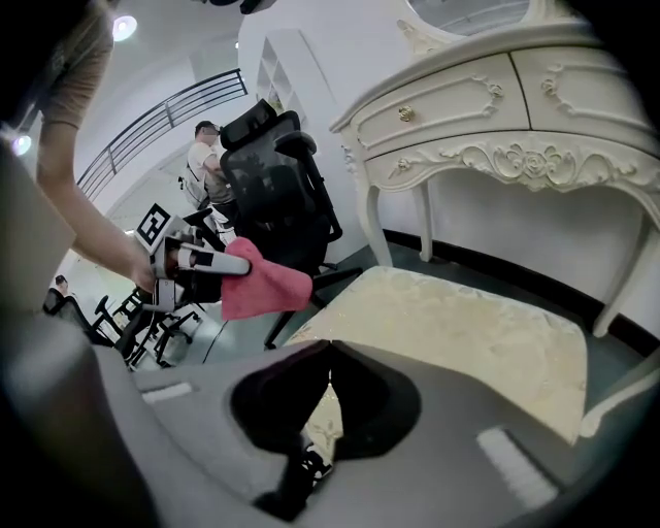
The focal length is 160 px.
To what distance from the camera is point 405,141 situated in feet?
0.849

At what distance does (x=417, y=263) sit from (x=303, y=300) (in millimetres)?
870

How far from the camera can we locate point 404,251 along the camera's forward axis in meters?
1.027

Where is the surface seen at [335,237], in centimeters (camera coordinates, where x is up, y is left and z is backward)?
(10.8, -2.3, -65.9)

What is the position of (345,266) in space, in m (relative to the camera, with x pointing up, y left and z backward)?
(-0.027, -0.118, -1.162)

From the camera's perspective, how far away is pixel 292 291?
228mm

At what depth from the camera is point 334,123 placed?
0.375 metres

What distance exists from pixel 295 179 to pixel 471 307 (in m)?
0.824

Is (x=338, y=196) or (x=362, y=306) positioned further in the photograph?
(x=338, y=196)

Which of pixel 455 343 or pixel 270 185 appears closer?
pixel 455 343

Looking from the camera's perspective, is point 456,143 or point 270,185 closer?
point 456,143

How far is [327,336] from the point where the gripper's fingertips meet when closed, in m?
0.094

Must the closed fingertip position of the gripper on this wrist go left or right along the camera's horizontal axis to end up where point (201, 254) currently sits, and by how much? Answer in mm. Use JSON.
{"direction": "left", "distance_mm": 169}

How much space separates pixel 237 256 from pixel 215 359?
3.364ft

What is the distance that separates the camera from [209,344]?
90.1cm

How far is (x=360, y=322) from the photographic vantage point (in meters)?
0.189

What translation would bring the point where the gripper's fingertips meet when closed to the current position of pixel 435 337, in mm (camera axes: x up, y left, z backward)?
(-24, -115, -27)

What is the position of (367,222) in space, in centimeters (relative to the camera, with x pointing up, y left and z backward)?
(14.6, -13.4, -54.2)

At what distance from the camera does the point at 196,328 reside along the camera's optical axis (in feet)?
3.809

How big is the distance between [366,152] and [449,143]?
212 millimetres

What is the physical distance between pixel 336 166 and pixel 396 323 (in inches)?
43.38

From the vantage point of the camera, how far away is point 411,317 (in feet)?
0.540

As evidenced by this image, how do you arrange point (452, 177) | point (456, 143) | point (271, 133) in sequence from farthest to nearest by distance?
point (271, 133) > point (452, 177) > point (456, 143)

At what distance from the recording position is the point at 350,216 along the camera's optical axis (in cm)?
114.6

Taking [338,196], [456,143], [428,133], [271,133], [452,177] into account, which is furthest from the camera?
[338,196]

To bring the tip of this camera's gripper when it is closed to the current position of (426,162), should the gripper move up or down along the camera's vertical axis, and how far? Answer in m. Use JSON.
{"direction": "up", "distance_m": 0.258}

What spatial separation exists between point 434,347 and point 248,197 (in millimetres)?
979
